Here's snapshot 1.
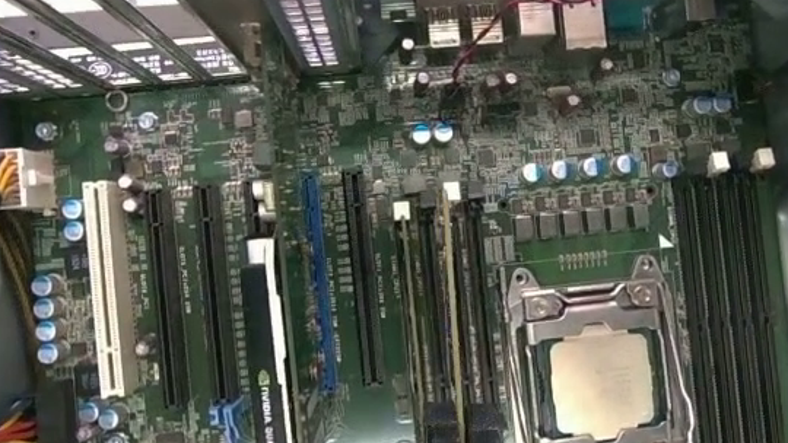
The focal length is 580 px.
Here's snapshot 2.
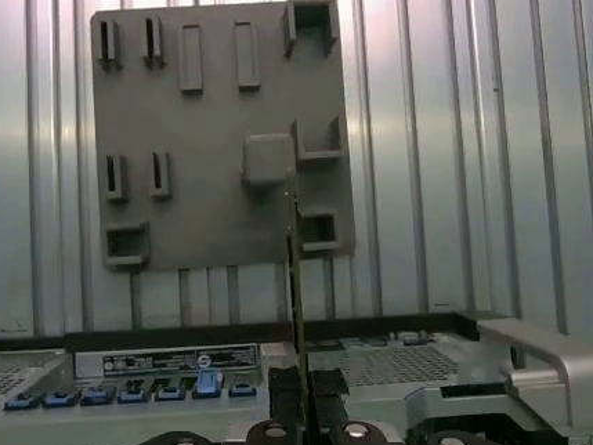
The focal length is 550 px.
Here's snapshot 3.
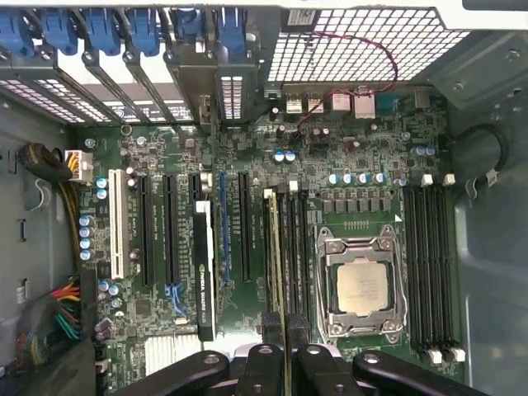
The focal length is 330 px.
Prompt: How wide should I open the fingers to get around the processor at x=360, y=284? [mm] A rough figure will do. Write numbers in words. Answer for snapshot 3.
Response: forty-four millimetres

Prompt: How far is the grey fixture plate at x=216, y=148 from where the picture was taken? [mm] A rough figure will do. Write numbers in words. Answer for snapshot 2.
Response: four hundred fifty millimetres

